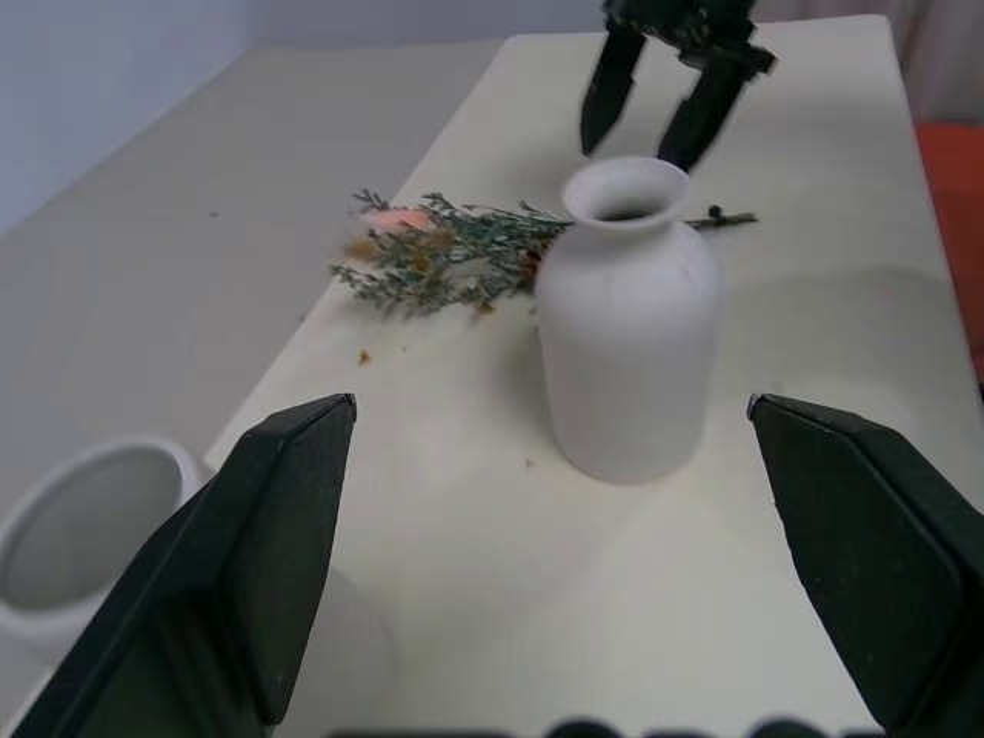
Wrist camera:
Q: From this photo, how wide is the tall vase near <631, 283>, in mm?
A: About 71 millimetres across.
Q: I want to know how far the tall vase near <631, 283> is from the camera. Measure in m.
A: Its depth is about 0.215 metres.
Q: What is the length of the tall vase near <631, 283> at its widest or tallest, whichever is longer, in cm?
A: Somewhere around 14.0 centimetres.
